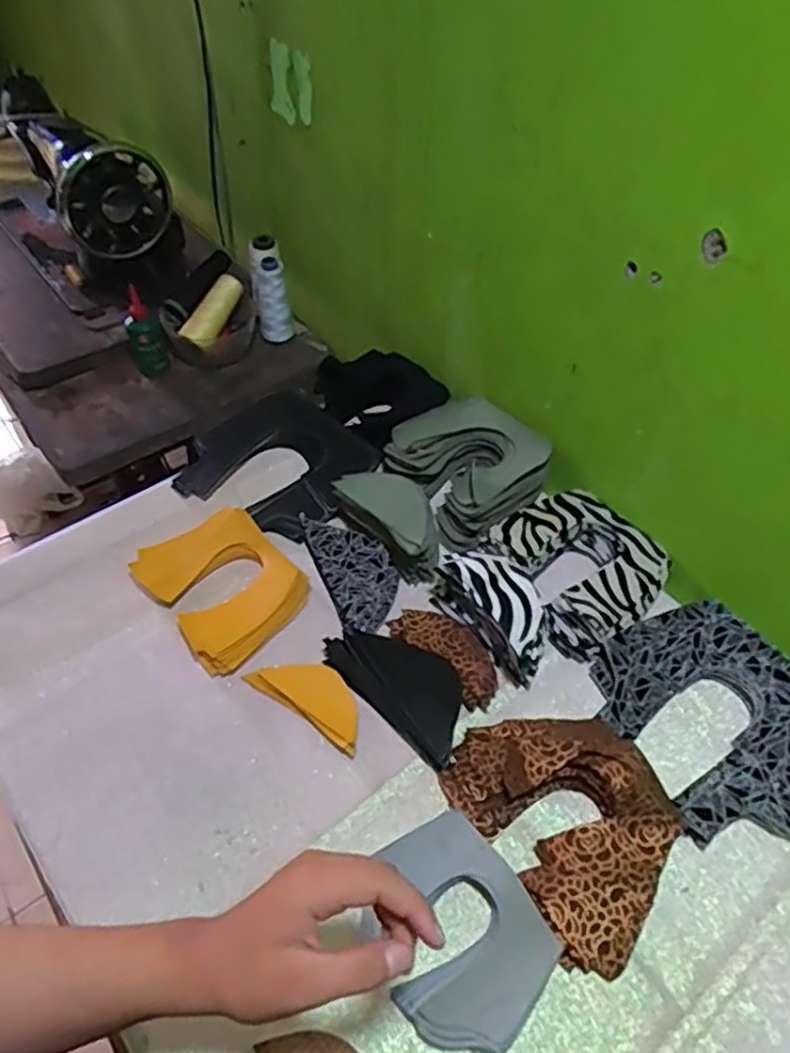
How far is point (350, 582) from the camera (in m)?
0.711
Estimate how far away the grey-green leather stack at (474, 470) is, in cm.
79.3
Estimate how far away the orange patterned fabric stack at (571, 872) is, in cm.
56.6
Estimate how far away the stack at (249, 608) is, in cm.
70.8
